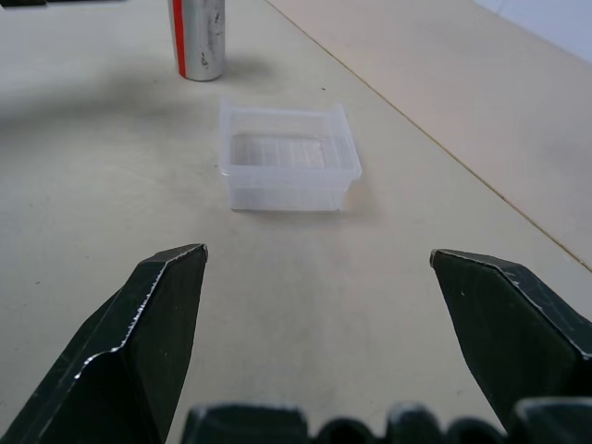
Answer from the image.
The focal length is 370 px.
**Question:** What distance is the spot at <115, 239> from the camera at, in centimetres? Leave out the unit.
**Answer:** 24.7

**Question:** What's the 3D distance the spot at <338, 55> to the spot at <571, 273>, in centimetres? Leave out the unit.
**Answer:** 35.6

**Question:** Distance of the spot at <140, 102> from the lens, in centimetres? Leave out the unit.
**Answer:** 34.9

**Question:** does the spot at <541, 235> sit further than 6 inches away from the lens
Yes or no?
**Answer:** Yes

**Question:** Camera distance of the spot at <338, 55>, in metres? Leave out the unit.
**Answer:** 0.472

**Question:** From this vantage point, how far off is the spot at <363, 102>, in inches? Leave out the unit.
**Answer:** 15.9

